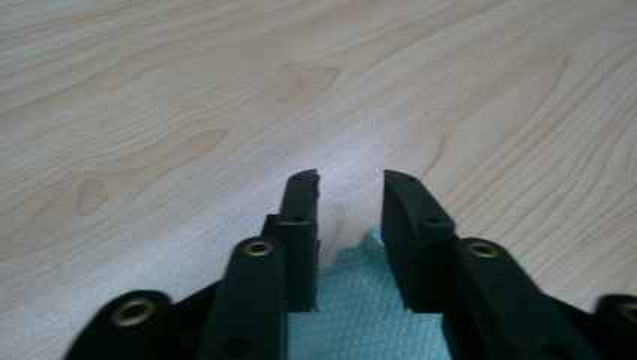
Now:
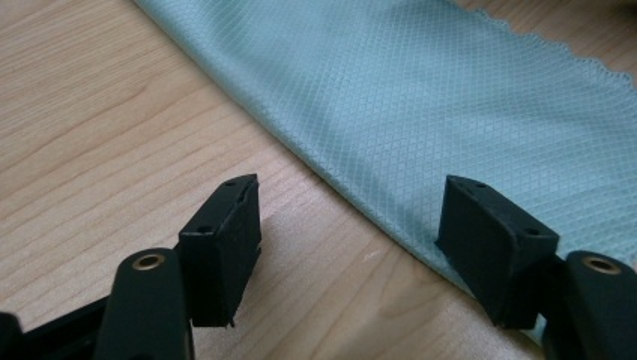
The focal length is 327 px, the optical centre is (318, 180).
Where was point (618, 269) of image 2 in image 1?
on the gripper
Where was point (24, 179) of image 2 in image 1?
out of view
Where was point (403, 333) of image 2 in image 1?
out of view
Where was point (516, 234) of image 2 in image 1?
on the gripper
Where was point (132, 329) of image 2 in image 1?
on the gripper
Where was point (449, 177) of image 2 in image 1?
on the gripper
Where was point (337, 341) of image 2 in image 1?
out of view
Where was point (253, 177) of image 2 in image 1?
on the gripper
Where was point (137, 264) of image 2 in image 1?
on the gripper
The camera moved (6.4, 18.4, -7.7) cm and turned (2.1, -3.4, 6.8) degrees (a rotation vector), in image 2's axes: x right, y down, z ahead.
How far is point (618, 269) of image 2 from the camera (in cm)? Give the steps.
Match in image 1: it moves with the camera, so can't triangulate
Estimated depth ~ 6.0 cm
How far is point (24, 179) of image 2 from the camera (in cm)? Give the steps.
Match in image 1: out of view, so can't triangulate
Estimated depth ~ 11.7 cm
